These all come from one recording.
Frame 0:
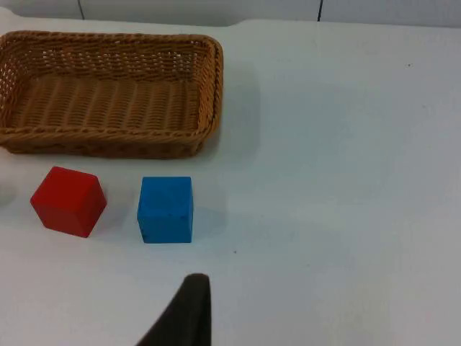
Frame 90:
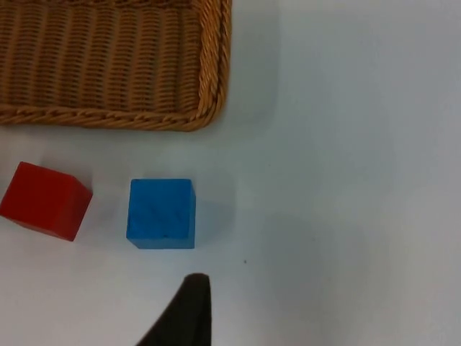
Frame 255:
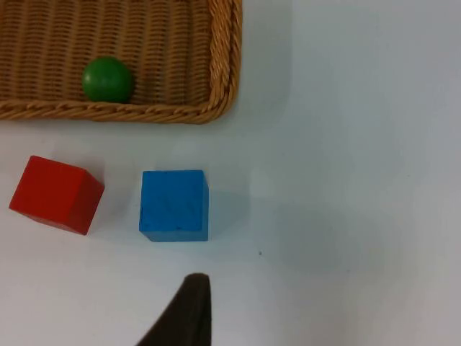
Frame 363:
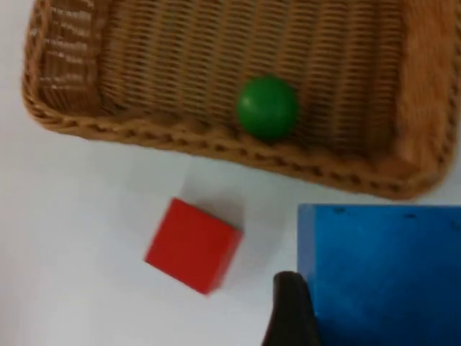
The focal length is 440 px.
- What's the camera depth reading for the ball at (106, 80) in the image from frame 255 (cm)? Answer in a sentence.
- The camera depth at the ball at (106, 80) in the image from frame 255 is 38.1 cm.
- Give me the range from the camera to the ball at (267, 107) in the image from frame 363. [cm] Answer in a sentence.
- Measured from the camera, the ball at (267, 107) in the image from frame 363 is 29.7 cm away.
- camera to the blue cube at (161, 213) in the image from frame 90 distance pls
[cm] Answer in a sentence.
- Seen from the camera, the blue cube at (161, 213) in the image from frame 90 lies at a depth of 34.7 cm.
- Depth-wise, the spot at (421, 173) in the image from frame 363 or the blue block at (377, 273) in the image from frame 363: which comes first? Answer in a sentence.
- Of the spot at (421, 173) in the image from frame 363 and the blue block at (377, 273) in the image from frame 363, the shallower in depth is the blue block at (377, 273) in the image from frame 363.
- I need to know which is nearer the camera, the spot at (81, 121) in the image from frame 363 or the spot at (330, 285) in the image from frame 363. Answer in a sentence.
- For the spot at (81, 121) in the image from frame 363 versus the spot at (330, 285) in the image from frame 363, closer to the camera is the spot at (330, 285) in the image from frame 363.
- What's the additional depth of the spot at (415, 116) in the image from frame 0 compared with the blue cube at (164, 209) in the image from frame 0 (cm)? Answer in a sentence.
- Relative to the camera, the spot at (415, 116) in the image from frame 0 is deeper than the blue cube at (164, 209) in the image from frame 0 by 15.8 cm.
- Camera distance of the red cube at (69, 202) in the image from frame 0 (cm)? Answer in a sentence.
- The distance between the lens and the red cube at (69, 202) in the image from frame 0 is 42.6 cm.
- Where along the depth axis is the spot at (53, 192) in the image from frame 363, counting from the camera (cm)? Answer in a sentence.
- In camera coordinates, the spot at (53, 192) in the image from frame 363 has a depth of 36.3 cm.
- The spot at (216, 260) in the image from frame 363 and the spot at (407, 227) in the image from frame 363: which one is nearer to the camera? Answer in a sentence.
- Checking the spot at (216, 260) in the image from frame 363 against the spot at (407, 227) in the image from frame 363, the one with less depth is the spot at (407, 227) in the image from frame 363.
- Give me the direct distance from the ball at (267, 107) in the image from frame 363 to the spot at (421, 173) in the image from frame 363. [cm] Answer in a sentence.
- From the ball at (267, 107) in the image from frame 363 to the spot at (421, 173) in the image from frame 363 it is 10.6 cm.
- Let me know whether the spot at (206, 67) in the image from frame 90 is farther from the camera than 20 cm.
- yes
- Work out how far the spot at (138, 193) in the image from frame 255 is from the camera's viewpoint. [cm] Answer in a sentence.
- The camera is separated from the spot at (138, 193) in the image from frame 255 by 40.0 cm.
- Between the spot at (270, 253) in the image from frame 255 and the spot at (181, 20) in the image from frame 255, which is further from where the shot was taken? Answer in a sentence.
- Between the spot at (270, 253) in the image from frame 255 and the spot at (181, 20) in the image from frame 255, the one that lies farther from the camera is the spot at (181, 20) in the image from frame 255.
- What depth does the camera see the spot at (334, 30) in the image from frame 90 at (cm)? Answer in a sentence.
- Judging by eye, the spot at (334, 30) in the image from frame 90 is 46.3 cm from the camera.
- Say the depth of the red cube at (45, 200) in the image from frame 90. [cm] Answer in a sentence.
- The red cube at (45, 200) in the image from frame 90 sits 35.6 cm from the camera.
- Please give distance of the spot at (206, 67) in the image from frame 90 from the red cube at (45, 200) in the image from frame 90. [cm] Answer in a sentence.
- The real-world distance between the spot at (206, 67) in the image from frame 90 and the red cube at (45, 200) in the image from frame 90 is approximately 18.2 cm.
